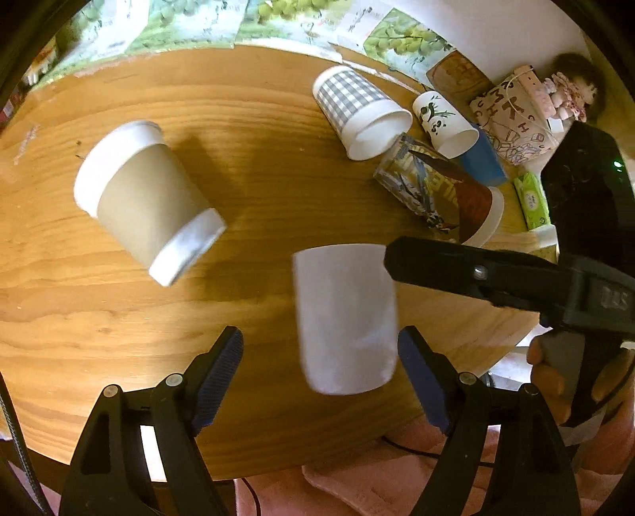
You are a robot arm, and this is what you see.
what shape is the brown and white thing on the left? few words roughly cylindrical, slightly tapered
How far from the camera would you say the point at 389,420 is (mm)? 191 millimetres
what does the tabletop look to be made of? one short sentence It looks like wood with a visible grain.
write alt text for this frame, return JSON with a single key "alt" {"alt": "Wide-angle view past black gripper jaws of several cups on a wooden tabletop, with a doll in the background and a hand holding a black device at right"}
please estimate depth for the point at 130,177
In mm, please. 89 millimetres
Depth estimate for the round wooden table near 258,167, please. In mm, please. 185 millimetres
